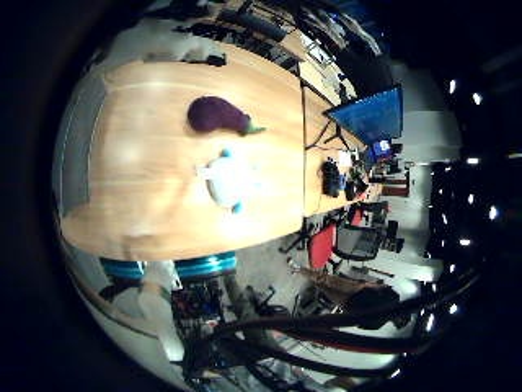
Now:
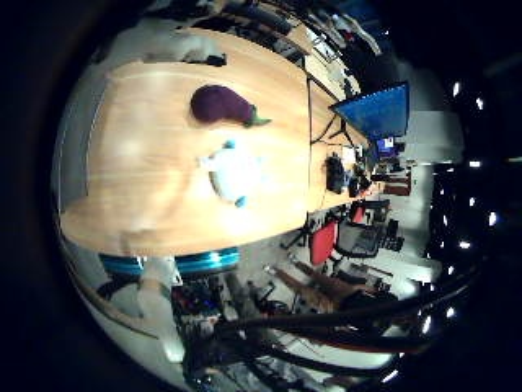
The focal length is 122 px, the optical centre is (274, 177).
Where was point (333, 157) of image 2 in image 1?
[328, 162]
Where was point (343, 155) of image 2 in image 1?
[338, 159]
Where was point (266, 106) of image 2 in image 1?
[261, 115]
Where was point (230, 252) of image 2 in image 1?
[228, 256]
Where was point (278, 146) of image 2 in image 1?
[273, 153]
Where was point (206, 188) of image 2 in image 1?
[203, 195]
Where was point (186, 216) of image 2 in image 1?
[185, 222]
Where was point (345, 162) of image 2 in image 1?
[340, 166]
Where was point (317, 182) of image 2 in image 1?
[312, 186]
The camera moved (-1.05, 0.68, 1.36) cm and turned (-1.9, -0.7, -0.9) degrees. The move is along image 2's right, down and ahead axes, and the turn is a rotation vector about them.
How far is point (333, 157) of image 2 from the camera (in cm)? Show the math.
Match in image 1: (328, 162)
Lens distortion: small
With the camera's turn undone = (328, 162) rotated by (1.9, 0.7, 0.9) degrees = (330, 159)
Parallax in x = 330 − 333 = -3 px, too small to triangulate
Depth by eye ≈ 63.9 cm
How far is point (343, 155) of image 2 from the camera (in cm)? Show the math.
Match in image 1: (338, 159)
Lens distortion: too large to triangulate
Depth by eye ≈ 79.5 cm
